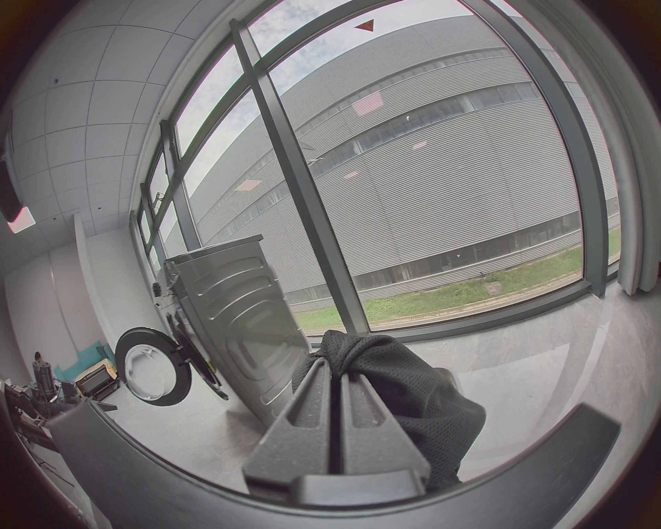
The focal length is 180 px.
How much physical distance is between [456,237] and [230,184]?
1581 millimetres

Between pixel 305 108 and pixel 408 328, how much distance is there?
4.812ft

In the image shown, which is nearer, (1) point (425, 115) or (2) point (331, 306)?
(1) point (425, 115)

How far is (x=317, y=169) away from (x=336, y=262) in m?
0.543

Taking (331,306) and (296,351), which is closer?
(296,351)

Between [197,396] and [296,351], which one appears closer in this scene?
[296,351]

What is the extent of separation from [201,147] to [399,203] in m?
1.851

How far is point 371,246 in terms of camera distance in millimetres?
966

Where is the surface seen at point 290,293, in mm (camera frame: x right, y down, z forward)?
(-302, 220, 1303)

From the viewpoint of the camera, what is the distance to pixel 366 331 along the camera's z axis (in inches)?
42.36

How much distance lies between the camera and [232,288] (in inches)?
22.57

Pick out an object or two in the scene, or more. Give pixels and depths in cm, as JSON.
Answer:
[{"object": "grey corrugated building facade", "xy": [426, 171], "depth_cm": 73.4}]

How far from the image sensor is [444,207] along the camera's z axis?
2.471 ft

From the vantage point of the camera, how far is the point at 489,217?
0.669 meters

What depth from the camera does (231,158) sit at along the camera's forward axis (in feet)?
3.810

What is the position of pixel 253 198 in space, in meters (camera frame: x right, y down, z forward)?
(-0.557, -0.472, 1.179)

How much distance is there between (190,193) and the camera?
5.061 ft

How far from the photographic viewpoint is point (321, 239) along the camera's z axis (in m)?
0.909
